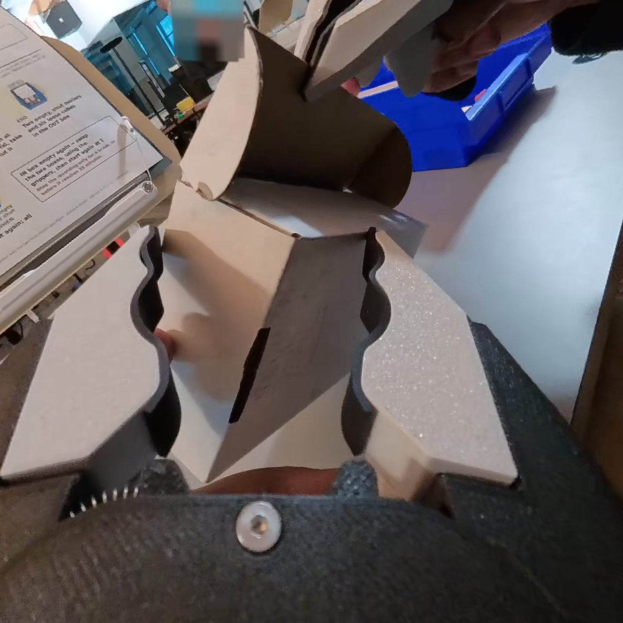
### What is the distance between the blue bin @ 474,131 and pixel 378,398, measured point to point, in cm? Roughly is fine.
approx. 38 cm

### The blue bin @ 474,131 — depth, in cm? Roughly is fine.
approx. 37 cm

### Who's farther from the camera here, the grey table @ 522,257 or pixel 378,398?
the grey table @ 522,257

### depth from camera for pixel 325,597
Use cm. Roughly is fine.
approx. 5 cm

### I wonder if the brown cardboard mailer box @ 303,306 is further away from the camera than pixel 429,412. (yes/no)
yes

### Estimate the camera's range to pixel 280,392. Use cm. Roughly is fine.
approx. 15 cm

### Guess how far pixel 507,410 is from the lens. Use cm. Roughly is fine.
approx. 8 cm

